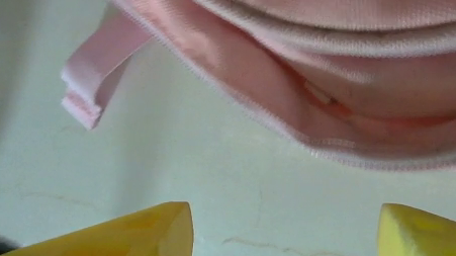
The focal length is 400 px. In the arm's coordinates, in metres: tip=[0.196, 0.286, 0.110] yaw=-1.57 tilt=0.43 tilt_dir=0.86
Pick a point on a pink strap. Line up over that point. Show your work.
Pink strap: pixel (95, 76)
Where the gripper would land: (352, 120)
Error right in the image ≈ -0.141 m
Error up in the image ≈ 0.012 m
Image right, in the arm's axes = (cos(yaw), sin(yaw)) = (cos(-1.57), sin(-1.57)) = (0.001, -1.000)
Image up, in the arm's axes = (-sin(yaw), cos(yaw)) = (1.000, 0.001)
Move = error right × image right + error up × image up = -0.141 × (0.001, -1.000) + 0.012 × (1.000, 0.001) = (0.012, 0.141) m
New position = tip + move = (0.196, 0.286) + (0.012, 0.141) = (0.208, 0.427) m
Length of the move = √(0.012² + 0.141²) = 0.142 m
Lined up to begin with (within 0.02 m)? 0.142 ≥ 0.02, so no
